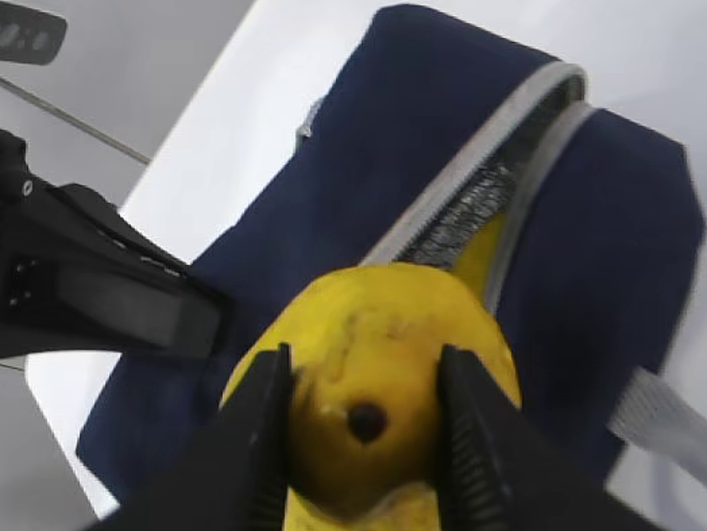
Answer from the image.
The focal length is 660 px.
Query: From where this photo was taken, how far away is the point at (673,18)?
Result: 39.3 cm
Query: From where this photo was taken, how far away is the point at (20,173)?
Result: 21.4 cm
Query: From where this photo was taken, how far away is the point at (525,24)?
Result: 45.5 cm
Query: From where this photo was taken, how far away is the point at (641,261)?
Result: 18.2 cm
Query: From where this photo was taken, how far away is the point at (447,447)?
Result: 10.0 cm
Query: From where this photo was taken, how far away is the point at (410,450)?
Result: 10.0 cm
